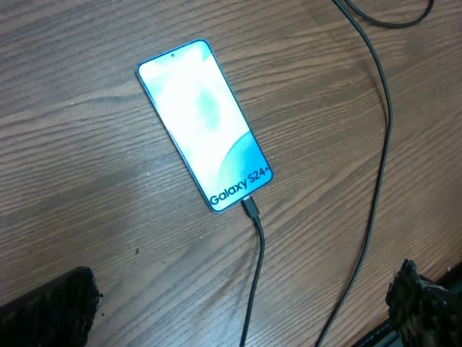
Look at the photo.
<question>How far should the end effector advance along its axis to be level with the phone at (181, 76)?
(A) 23.3cm
(B) 50.8cm</question>
<answer>(A) 23.3cm</answer>
<question>teleop check: sideways distance from claw to the phone?
(A) right: 6.4cm
(B) left: 6.4cm</question>
<answer>(B) left: 6.4cm</answer>
<question>How far should the fingers shift up or down, in the wrist frame, to be in line with the phone?
(A) up: 2.5cm
(B) down: 2.5cm</question>
<answer>(A) up: 2.5cm</answer>
